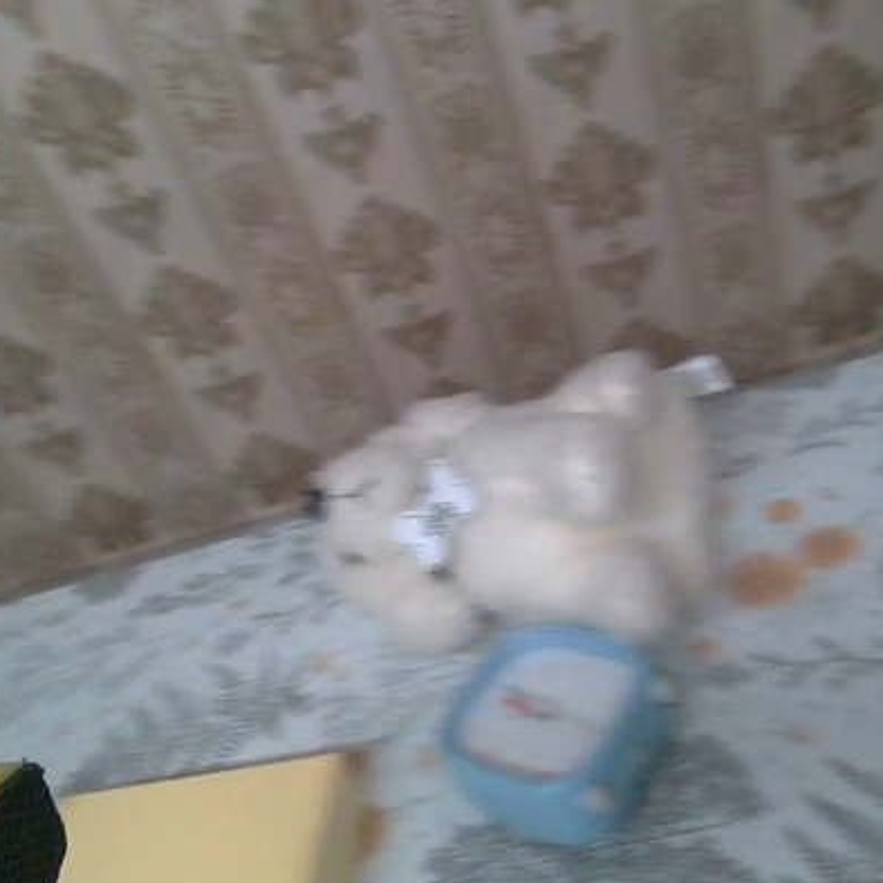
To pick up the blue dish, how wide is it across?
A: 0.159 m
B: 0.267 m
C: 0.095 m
C: 0.095 m
